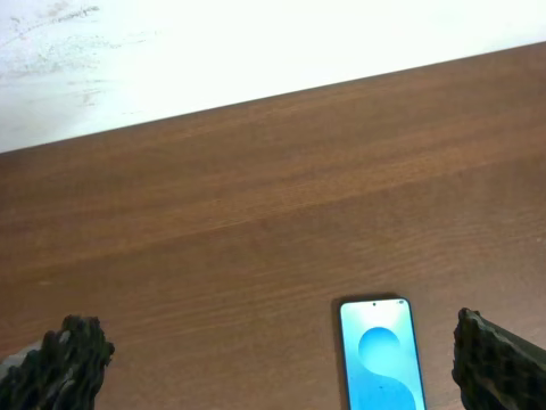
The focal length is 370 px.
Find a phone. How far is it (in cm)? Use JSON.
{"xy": [377, 320], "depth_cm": 38.1}
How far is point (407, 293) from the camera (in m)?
0.397
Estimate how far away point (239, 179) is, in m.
0.429
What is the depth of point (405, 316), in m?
0.383
